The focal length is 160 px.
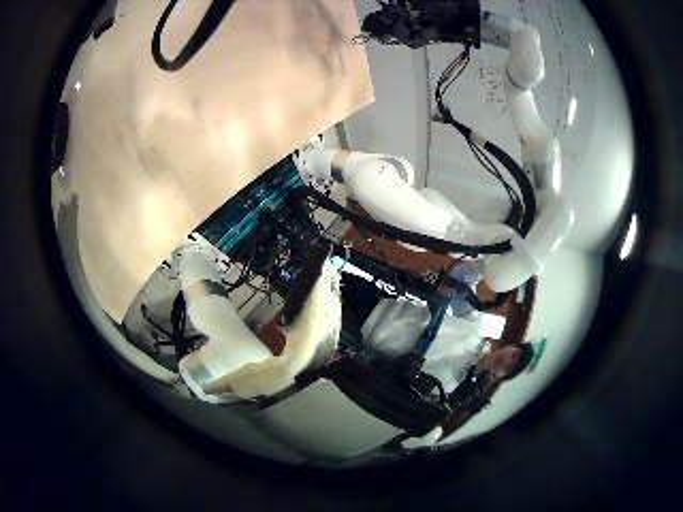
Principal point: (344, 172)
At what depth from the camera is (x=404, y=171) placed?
36.3 centimetres

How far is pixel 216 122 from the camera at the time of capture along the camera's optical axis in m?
0.254

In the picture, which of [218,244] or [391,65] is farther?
[391,65]

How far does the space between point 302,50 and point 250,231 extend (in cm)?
52.0

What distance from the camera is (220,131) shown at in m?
0.264

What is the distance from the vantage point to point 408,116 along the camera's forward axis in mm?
1054

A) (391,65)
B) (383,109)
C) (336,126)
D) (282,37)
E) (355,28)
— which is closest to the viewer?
(282,37)

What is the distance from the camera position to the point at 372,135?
135.3 cm

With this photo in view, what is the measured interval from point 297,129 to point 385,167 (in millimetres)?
246

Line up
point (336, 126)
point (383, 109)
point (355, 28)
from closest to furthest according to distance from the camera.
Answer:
1. point (355, 28)
2. point (383, 109)
3. point (336, 126)

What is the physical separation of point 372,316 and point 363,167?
1.912 ft

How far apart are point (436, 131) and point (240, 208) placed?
45.25 inches

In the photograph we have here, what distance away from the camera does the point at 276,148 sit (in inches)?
14.64

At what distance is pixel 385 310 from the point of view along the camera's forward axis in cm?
49.9

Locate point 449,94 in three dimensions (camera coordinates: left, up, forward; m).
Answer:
(-0.630, 0.468, 0.796)

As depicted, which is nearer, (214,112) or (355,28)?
(214,112)

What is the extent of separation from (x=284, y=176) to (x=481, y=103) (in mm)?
1058

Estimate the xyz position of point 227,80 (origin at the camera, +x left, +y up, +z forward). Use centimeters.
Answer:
(23.1, 18.5, 24.6)

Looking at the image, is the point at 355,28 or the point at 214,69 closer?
the point at 214,69

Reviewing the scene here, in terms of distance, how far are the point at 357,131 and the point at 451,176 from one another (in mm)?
864

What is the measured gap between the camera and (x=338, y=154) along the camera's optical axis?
42.9cm

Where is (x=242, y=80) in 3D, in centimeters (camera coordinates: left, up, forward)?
(21.0, 19.3, 26.9)

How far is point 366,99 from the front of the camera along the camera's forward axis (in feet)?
2.036
